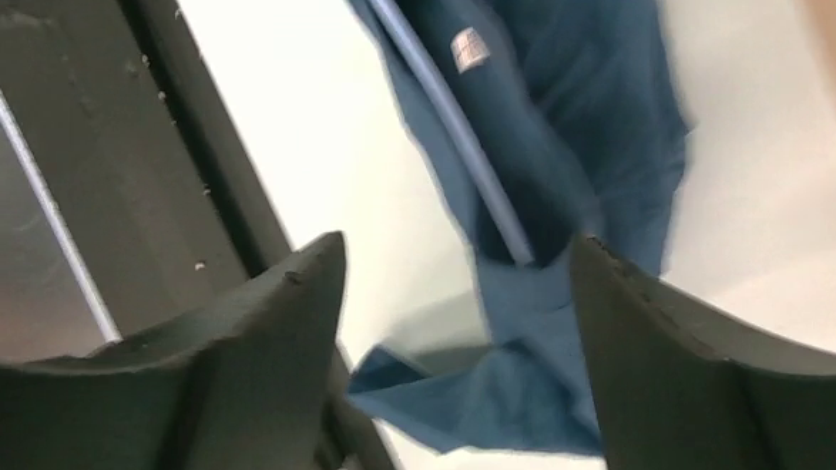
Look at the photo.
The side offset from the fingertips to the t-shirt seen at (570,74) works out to 6.4 cm right.
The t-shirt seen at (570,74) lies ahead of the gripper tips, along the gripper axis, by 17.1 cm.
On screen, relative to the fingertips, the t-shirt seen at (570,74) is higher.
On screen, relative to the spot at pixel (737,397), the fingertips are higher.
